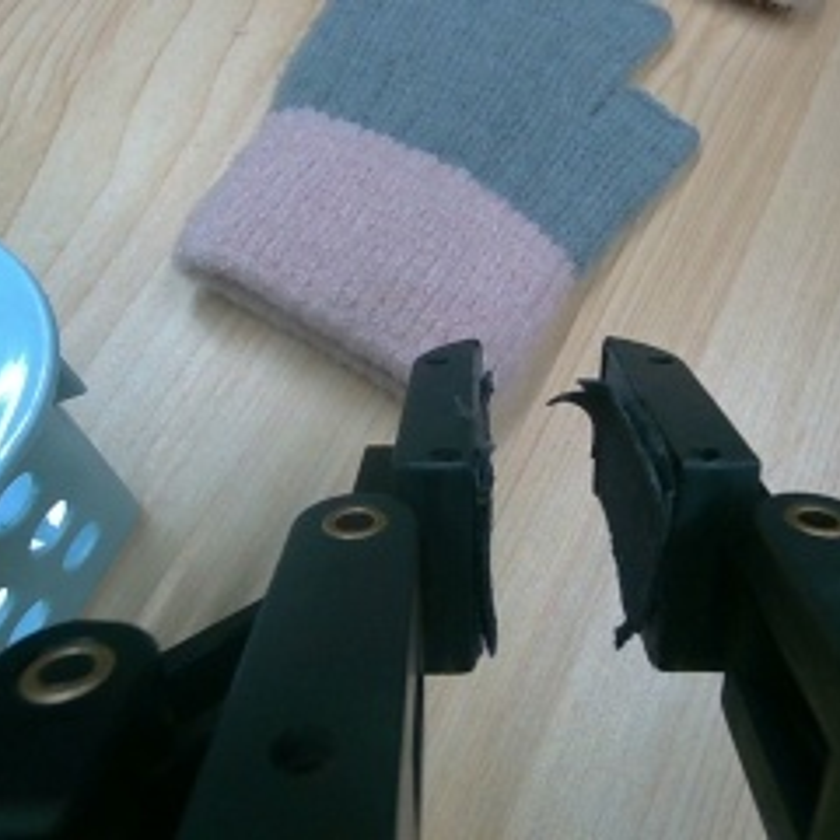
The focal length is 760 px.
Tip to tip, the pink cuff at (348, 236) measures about 8.1 centimetres.
